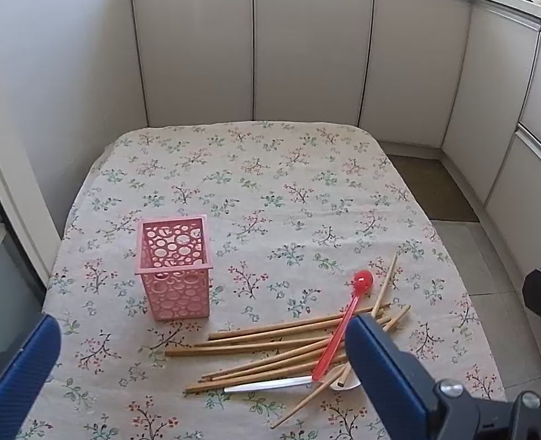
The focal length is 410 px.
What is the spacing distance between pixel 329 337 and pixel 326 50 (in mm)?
957

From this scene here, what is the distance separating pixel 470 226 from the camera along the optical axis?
106.8 centimetres

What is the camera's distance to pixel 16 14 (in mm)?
372

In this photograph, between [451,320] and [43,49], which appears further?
[43,49]

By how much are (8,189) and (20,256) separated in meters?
0.087

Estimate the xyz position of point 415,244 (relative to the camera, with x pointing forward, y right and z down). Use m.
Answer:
(0.508, 0.233, 0.038)

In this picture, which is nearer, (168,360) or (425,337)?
(168,360)

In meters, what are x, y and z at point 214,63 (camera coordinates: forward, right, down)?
(1.042, -0.170, -0.519)

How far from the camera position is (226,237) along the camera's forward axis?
49.3cm

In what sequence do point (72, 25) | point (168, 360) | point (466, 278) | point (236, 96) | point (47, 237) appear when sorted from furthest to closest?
point (236, 96) → point (466, 278) → point (72, 25) → point (47, 237) → point (168, 360)

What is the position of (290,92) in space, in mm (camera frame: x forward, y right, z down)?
(1124, 83, -437)

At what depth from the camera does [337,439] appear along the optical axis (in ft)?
0.961

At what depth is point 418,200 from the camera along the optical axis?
1136mm

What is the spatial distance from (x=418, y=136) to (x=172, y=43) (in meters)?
0.979

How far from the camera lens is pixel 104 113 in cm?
79.8

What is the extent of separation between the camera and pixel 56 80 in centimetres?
54.2

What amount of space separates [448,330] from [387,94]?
967 millimetres

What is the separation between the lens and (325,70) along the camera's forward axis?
1074 millimetres

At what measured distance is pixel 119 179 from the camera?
1.874 feet

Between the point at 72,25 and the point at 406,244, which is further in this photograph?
the point at 72,25

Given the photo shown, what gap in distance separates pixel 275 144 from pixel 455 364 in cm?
52.8

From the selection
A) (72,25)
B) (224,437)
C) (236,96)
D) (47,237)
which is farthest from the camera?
(236,96)

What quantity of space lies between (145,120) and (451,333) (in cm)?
114.0
